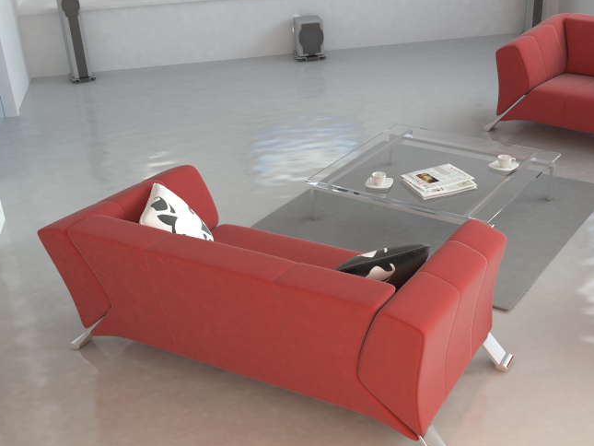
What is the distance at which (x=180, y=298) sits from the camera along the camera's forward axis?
129 inches

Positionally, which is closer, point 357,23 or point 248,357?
point 248,357

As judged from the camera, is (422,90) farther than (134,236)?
Yes

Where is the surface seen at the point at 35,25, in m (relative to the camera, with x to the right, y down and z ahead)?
(-2.50, -1.88, 7.98)

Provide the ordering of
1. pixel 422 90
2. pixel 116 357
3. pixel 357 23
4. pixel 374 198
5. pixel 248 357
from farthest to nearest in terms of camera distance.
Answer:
pixel 357 23, pixel 422 90, pixel 374 198, pixel 116 357, pixel 248 357

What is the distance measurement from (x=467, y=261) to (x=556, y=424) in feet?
2.58

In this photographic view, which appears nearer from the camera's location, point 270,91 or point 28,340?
point 28,340

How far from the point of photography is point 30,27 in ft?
26.2

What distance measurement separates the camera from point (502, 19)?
8.72m

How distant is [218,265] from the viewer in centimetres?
307

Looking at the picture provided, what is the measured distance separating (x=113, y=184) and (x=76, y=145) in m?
0.93

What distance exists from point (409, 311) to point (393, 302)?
68 mm

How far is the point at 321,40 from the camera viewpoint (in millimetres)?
8143

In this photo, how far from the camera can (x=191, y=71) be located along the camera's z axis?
811cm

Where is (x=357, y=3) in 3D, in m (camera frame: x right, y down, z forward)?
(0.62, -2.23, 8.39)

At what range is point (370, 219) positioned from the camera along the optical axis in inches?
195

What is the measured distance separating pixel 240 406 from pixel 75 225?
1034 millimetres

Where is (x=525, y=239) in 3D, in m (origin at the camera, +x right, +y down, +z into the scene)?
(1.31, 0.09, 4.64)

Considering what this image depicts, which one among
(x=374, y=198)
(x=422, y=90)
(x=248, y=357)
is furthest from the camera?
(x=422, y=90)

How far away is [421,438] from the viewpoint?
3.04 metres

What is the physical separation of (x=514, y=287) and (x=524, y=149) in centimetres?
124

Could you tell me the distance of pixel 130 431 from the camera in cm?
336

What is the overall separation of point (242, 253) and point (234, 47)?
5.59m
